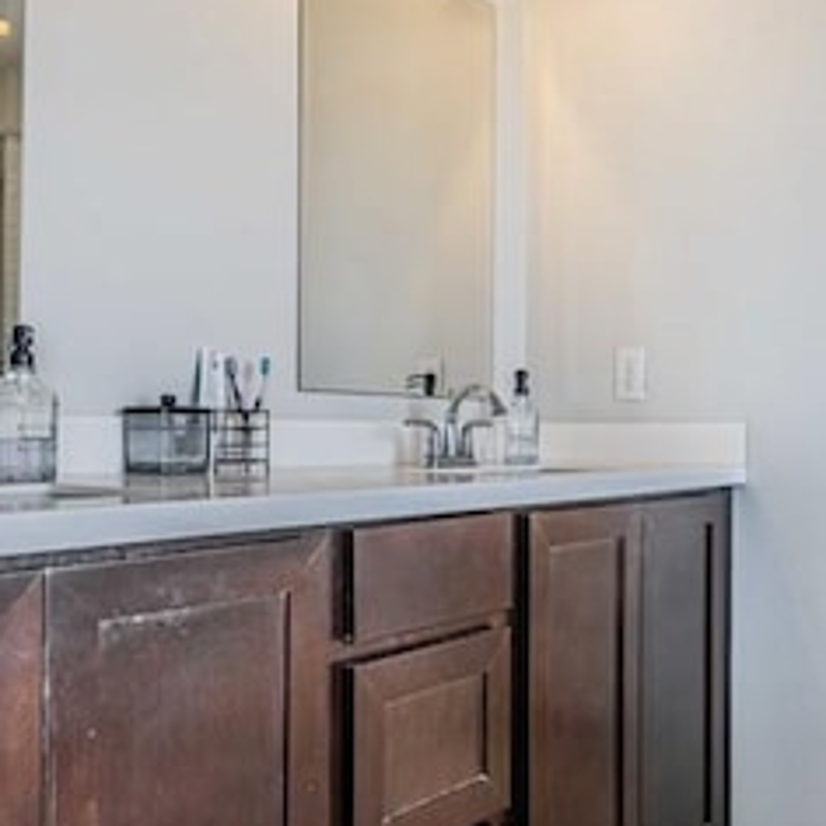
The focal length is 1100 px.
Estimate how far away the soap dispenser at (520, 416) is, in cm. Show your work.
Endpoints: (523, 367), (523, 466)
Actual size ≈ 22.4 cm
Size in pixels = 466 - 367 = 99 px
Distance from the camera = focal length × actual size / size in pixels = 1100 × 22.4 / 99 = 248.9 cm
